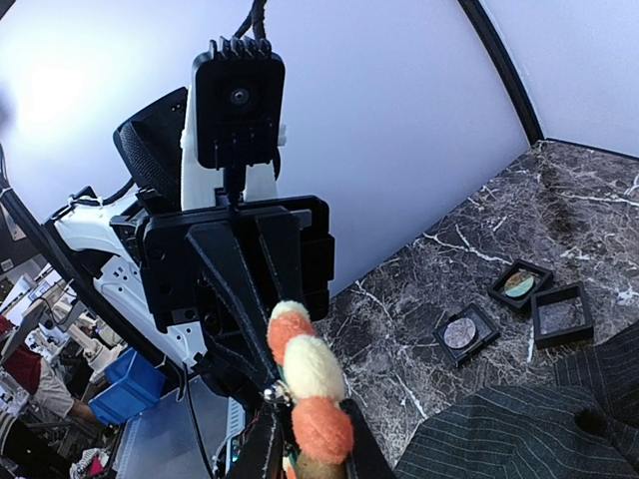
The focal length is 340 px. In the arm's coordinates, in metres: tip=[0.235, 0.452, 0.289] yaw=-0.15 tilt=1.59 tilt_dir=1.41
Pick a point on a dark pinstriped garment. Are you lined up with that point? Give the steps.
Dark pinstriped garment: at (573, 429)
Where the gripper would land if it went straight down: (311, 413)
Error right in the image ≈ 0.096 m
Error up in the image ≈ 0.029 m (measured in the arm's xy plane; from this camera angle, the point appears below the landing spot)
Image right, in the arm's axes = (cos(yaw), sin(yaw)) = (cos(-0.15), sin(-0.15)) = (0.989, -0.149)
Image up, in the arm's axes = (-sin(yaw), cos(yaw)) = (0.149, 0.989)
Move = error right × image right + error up × image up = 0.096 × (0.989, -0.149) + 0.029 × (0.149, 0.989) = (0.099, 0.014) m
New position = tip + move = (0.235, 0.452) + (0.099, 0.014) = (0.334, 0.466) m
Distance to move = √(0.099² + 0.014²) = 0.100 m
Lined up (within 0.02 m)? 0.100 ≥ 0.02, so no
